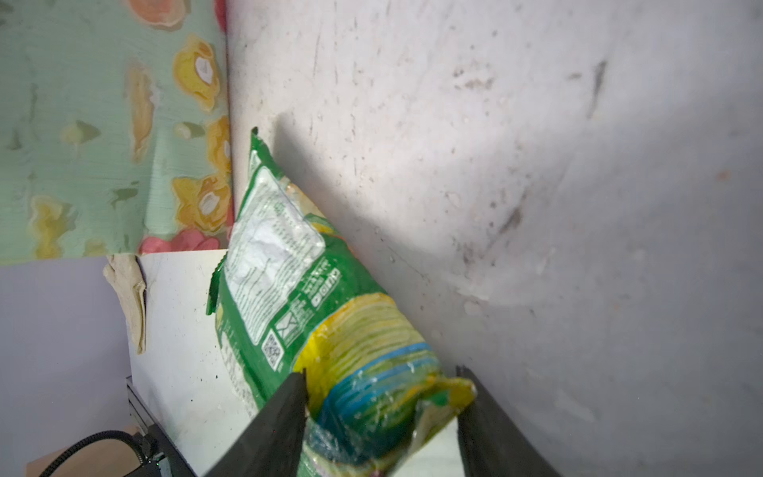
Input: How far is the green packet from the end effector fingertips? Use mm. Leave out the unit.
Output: 37
